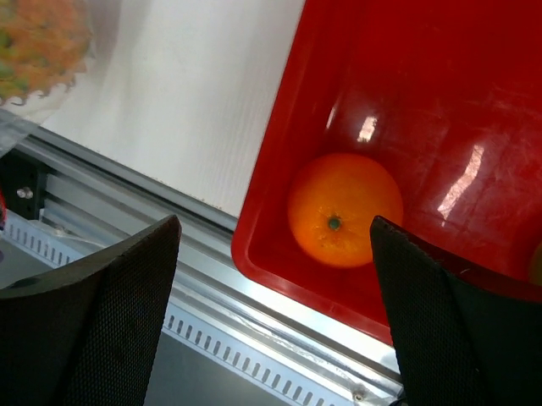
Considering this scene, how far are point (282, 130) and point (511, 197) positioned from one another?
6.83 inches

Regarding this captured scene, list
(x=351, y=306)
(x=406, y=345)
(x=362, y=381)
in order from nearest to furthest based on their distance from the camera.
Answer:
(x=406, y=345), (x=351, y=306), (x=362, y=381)

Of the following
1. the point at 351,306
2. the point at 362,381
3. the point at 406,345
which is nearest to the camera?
the point at 406,345

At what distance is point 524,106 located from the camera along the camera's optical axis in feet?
0.717

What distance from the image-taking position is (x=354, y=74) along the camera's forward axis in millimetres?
244

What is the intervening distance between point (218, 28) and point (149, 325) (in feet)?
0.837

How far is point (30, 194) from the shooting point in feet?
1.198

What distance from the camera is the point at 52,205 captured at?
1.237 feet

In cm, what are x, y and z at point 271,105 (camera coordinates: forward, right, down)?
(28.3, 0.5, -7.4)

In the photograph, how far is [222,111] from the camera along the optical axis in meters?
0.297

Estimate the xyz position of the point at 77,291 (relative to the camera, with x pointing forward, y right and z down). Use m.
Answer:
(0.074, -0.043, 0.023)

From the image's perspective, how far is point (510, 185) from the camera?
225mm

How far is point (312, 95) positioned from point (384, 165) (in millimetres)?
86

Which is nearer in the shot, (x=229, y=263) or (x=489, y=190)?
(x=489, y=190)

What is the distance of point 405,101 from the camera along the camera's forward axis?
239 mm

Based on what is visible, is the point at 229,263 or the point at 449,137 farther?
the point at 229,263

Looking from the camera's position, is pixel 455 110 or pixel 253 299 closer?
pixel 455 110

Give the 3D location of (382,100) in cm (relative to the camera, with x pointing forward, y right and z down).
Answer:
(24.3, 8.7, -6.7)

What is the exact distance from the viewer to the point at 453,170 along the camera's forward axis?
0.236m

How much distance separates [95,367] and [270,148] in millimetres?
147

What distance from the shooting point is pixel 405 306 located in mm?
107

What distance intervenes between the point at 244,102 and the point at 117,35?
0.144m

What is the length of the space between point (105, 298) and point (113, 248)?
0.023m
